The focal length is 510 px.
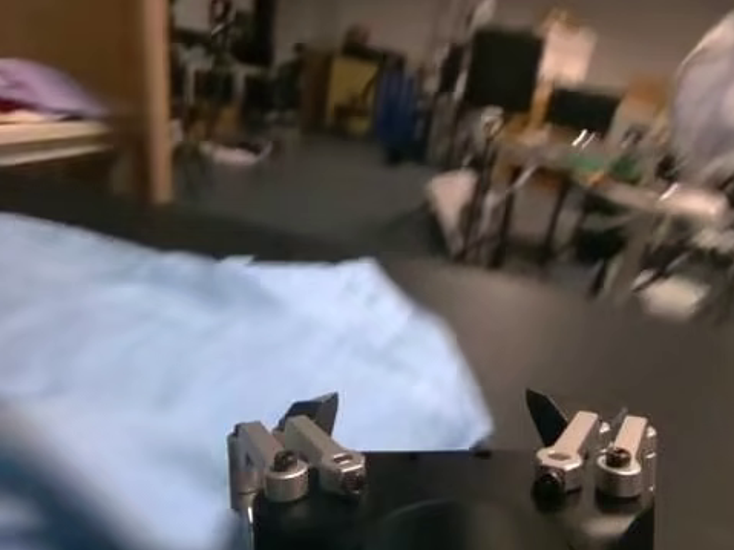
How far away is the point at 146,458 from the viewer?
0.248m

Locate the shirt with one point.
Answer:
[117,331]

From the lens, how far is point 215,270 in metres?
0.463

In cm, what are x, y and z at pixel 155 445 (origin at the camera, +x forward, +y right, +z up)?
(26.0, -10.5, -8.5)

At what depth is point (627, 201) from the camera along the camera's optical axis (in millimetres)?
1312

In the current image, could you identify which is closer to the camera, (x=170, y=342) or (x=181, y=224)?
(x=170, y=342)

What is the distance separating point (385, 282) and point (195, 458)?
28.9 cm

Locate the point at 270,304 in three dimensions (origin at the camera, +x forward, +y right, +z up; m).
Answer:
(0.433, -0.080, -0.025)

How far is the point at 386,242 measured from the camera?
3.238 metres

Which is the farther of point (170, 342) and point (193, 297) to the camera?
point (193, 297)

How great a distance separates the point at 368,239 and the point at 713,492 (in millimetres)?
2993

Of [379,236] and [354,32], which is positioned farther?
[354,32]

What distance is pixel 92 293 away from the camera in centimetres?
40.7

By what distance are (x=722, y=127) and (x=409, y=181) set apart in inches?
157.09

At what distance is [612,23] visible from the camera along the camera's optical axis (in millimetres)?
6137

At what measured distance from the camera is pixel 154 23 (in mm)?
1006

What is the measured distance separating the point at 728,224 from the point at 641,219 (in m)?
0.225

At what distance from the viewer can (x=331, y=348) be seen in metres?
0.384
